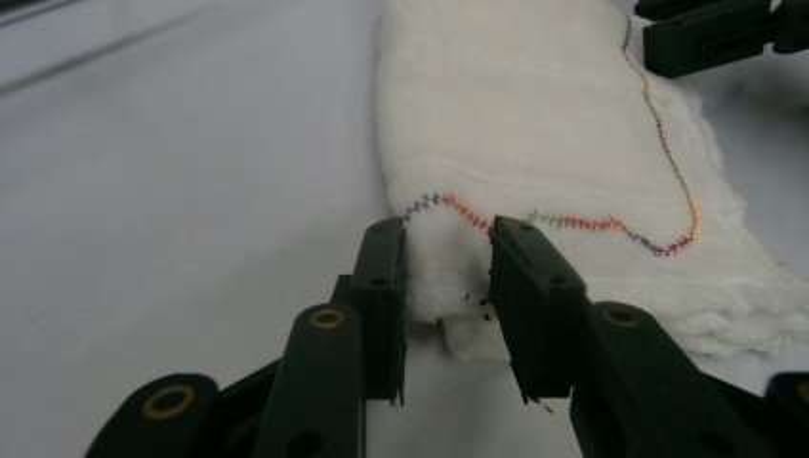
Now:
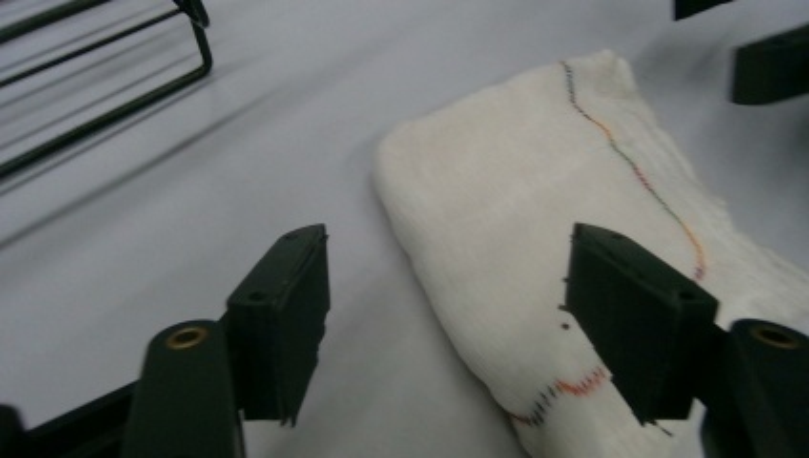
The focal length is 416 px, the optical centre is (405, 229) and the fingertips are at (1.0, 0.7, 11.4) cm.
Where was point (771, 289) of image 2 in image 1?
[767, 281]
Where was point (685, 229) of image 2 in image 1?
[688, 198]
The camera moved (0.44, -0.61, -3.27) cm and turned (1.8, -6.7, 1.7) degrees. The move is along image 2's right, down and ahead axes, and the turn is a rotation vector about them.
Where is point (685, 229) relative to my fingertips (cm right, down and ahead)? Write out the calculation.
Match in image 1: (688, 198)
Lens distortion: small
Corrected for the turn = (688, 198) rotated by (-1.8, 6.7, -1.7) degrees = (764, 199)
Shift in x = 764 - 685 = 79 px
Pixels from centre = 764 - 405 = 359 px
Depth = (focal length · move right - pixels from centre · move ahead) / shift = (416 · 0.44 - 359 · (-3.27)) / 79 = (183.04 - (-1173.93)) / 79 = 1356.97 / 79 = 17.2 cm
Right of the camera ≈ 11.8 cm
Down from the camera ≈ 0.0 cm
Offset = (right, down, depth) - fingertips = (11.8, 0.0, 17.2) - (1.0, 0.7, 11.4) = (10.8, -0.7, 5.8) cm
Would closing now pinch that exact spot? no
